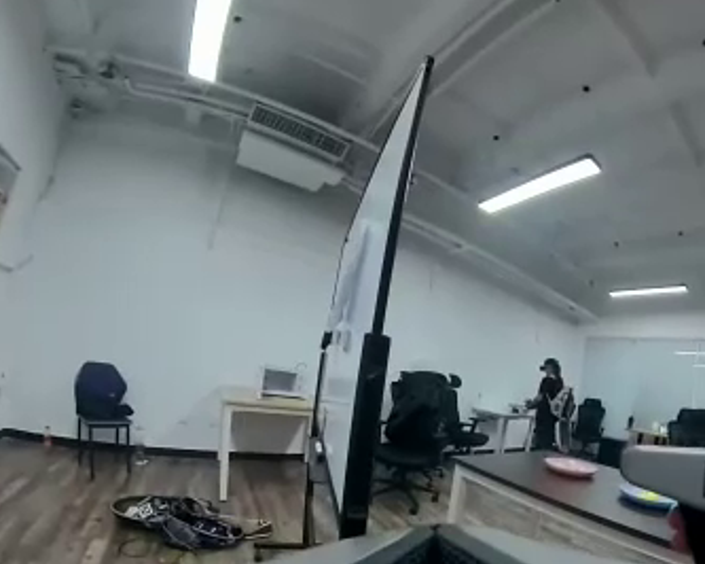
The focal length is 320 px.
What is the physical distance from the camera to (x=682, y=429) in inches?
70.69

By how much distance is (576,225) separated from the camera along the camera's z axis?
407.8cm

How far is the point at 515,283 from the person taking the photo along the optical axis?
15.659 ft

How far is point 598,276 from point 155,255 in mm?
7003

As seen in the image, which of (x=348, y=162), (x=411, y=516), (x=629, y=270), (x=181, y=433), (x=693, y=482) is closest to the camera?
(x=693, y=482)

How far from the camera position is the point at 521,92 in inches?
100.34

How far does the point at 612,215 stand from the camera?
355.6cm

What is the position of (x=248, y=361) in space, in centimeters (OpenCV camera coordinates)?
(-104.4, 74.1, 315.0)

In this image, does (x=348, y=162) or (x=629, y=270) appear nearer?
(x=348, y=162)

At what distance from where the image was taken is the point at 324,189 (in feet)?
12.378

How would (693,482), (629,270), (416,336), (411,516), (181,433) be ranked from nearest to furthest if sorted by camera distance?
(693,482) → (411,516) → (181,433) → (416,336) → (629,270)

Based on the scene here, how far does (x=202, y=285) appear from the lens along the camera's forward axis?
3.117 metres

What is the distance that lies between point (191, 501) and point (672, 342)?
6.668 m

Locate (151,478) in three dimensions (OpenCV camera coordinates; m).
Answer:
(-1.678, 1.386, 2.122)

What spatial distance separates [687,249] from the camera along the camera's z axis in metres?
3.376

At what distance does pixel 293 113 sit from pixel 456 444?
3754mm

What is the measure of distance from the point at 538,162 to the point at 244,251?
327.5cm

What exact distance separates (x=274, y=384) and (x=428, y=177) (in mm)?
2317

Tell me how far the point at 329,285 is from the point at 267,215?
96.6cm

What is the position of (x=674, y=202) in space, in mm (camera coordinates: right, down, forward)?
(3815, -1313, 2822)

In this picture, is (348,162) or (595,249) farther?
(595,249)

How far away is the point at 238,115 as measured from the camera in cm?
290.3

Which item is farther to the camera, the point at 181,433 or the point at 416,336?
the point at 416,336
